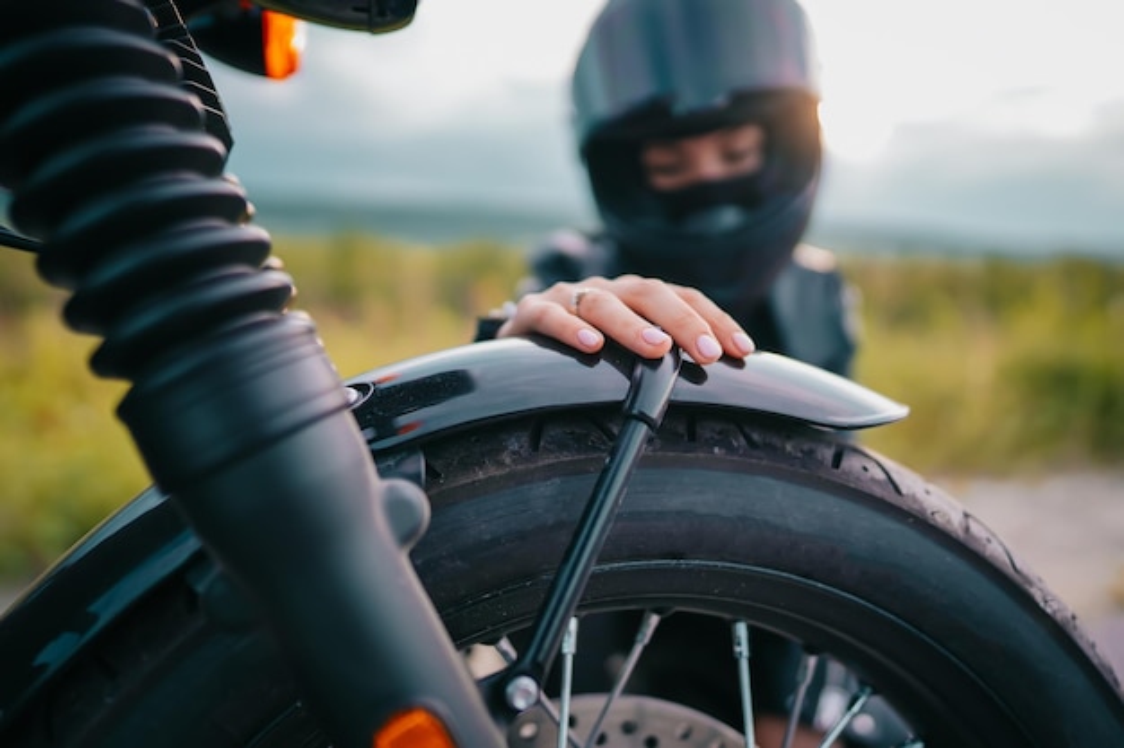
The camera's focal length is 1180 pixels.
i need the depth for the orange turn signal light at pixel [282, 43] Answer: 0.677 meters.
The orange turn signal light at pixel [282, 43] and point [399, 413]: distance? Answer: 0.237 meters.
Give me the range from the camera to the motorcycle front fender at pixel [589, 381]. Answer: 0.618 meters.
Less than 0.9 meters between the lens and point [399, 413]? (yes/no) Answer: Yes.
